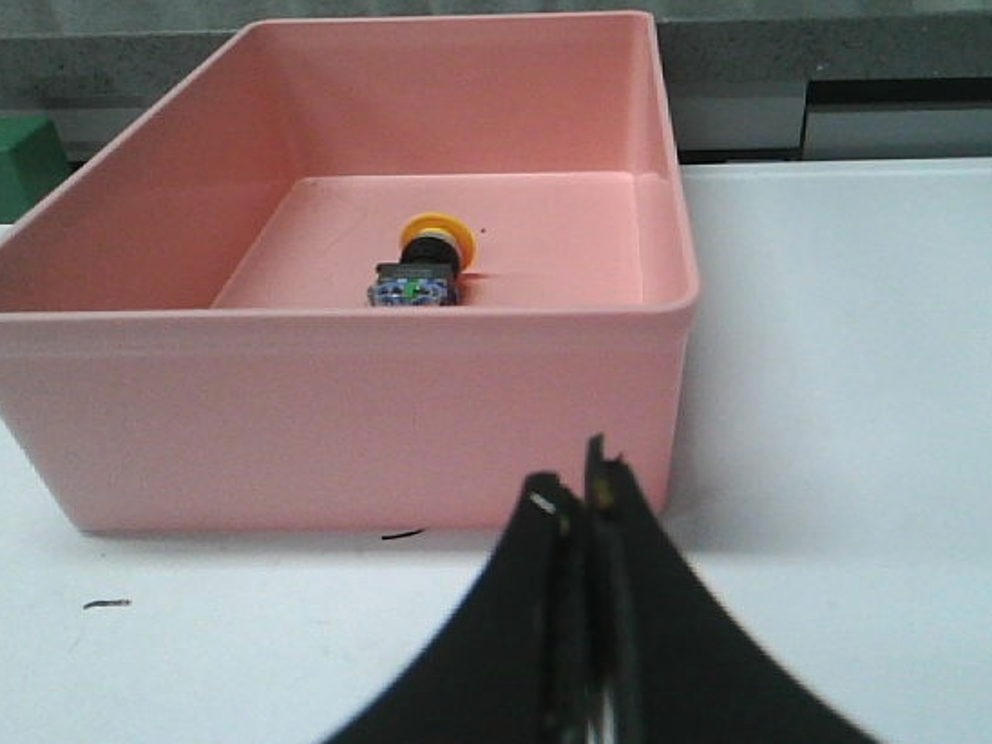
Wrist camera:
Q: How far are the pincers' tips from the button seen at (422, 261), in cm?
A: It's 32.7 cm.
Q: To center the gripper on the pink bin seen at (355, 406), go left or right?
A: Left.
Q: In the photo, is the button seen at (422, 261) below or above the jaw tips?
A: In the photo, the button seen at (422, 261) is above the jaw tips.
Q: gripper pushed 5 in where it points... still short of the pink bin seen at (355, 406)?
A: Yes.
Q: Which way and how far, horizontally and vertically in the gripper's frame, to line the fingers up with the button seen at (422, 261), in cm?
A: The alignment correction needed for the button seen at (422, 261) in the end effector's frame is 7.4 cm to the left and 6.6 cm down.
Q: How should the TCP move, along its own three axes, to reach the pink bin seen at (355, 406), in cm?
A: It's 7.1 cm to the left, 6.3 cm down and 15.7 cm forward in the gripper's frame.
